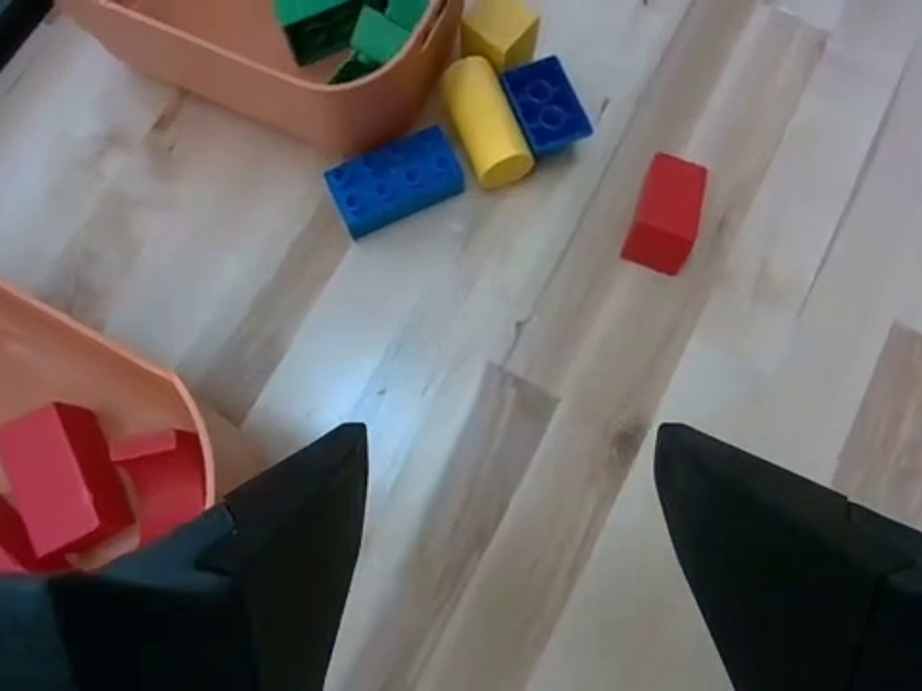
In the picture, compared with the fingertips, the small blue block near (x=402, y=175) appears higher.
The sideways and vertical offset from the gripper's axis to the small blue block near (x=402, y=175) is 0.036 meters to the left and 0.032 meters up.
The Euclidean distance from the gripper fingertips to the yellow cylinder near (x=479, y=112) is 0.242 meters.
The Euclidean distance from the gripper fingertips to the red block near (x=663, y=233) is 0.223 meters.
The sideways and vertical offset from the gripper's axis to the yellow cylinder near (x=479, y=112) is 0.002 meters to the right and 0.062 meters up.
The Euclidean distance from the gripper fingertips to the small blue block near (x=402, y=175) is 0.228 meters.
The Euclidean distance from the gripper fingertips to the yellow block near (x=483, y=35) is 0.274 meters.
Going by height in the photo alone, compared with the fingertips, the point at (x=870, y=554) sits lower.
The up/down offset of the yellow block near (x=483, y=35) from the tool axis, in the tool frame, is 0.099 meters up.
